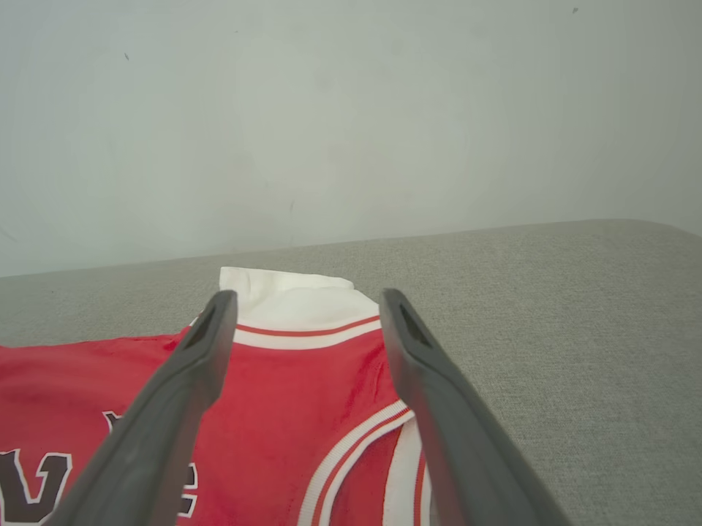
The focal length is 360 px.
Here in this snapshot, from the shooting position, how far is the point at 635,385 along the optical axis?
0.206m

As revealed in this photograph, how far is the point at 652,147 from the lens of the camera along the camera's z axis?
45.8 cm

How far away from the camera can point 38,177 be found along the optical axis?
530mm

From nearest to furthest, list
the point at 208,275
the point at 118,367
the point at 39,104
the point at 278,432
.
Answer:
the point at 278,432, the point at 118,367, the point at 208,275, the point at 39,104

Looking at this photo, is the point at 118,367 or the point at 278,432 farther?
the point at 118,367

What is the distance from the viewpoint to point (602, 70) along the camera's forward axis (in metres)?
0.418

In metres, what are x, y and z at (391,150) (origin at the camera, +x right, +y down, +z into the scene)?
(0.053, -0.148, 0.480)

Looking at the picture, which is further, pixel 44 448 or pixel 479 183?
pixel 479 183

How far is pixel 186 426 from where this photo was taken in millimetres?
68

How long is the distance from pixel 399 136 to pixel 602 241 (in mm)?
253

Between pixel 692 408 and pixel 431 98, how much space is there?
0.382 m

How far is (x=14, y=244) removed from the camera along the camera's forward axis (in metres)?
0.597

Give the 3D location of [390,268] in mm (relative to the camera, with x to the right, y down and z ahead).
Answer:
(35, 5, 331)

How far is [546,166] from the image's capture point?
47.8 cm

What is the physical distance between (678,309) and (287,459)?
275 millimetres

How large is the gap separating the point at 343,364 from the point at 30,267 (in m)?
0.722

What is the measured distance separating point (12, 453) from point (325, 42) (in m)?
0.472

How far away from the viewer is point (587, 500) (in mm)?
160

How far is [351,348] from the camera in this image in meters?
0.233

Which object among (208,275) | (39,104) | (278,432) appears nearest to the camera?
(278,432)

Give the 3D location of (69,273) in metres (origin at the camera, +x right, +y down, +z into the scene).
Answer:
(-0.353, 0.014, 0.418)

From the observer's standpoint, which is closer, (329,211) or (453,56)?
(453,56)

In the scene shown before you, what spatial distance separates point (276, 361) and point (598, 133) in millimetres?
470
